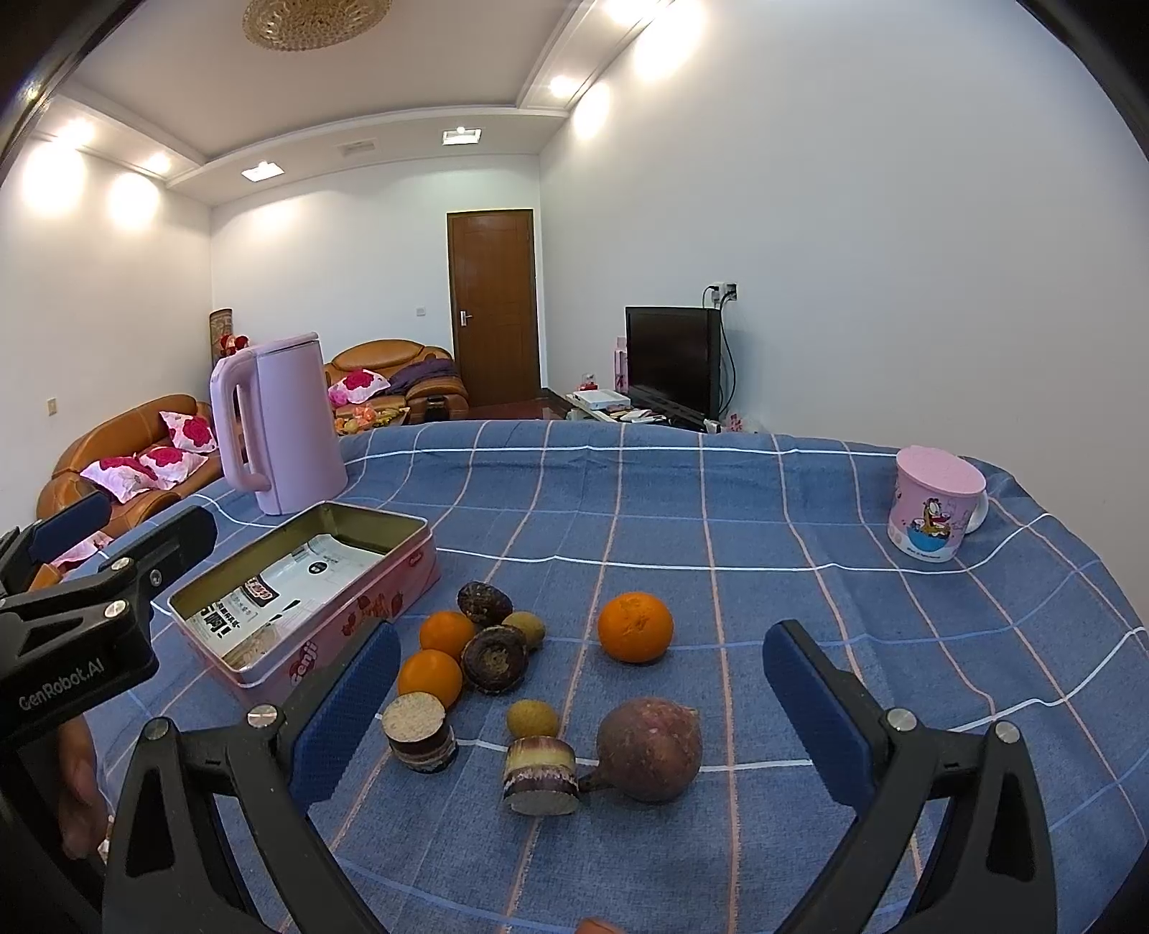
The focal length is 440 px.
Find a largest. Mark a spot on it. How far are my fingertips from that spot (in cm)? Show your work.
Where the fingertips would meet: at (583, 616), depth ≈ 12.9 cm
Largest: at (636, 627), depth ≈ 24.6 cm
Forward = object depth - fingertip depth = 24.6 - 12.9 = 11.7 cm
Right of the fingertips ≈ 3.2 cm
Down from the fingertips ≈ 4.0 cm
Straight-line distance = √(forward² + right² + down²) = √(11.7² + 3.2² + 4.0²) = 12.8 cm
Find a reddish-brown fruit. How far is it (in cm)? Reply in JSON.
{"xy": [650, 748], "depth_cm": 15.6}
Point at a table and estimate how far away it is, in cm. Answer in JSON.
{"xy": [718, 503], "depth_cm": 44.6}
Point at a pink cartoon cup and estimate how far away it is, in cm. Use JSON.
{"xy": [933, 510], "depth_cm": 30.5}
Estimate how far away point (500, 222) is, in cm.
381.0
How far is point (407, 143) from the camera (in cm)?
287.5
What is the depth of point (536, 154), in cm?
359.5
